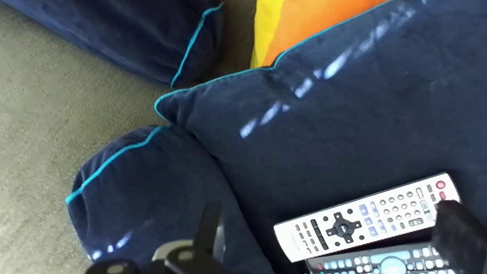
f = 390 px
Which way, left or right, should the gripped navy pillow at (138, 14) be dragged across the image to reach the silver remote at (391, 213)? right
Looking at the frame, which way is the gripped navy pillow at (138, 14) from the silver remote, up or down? up
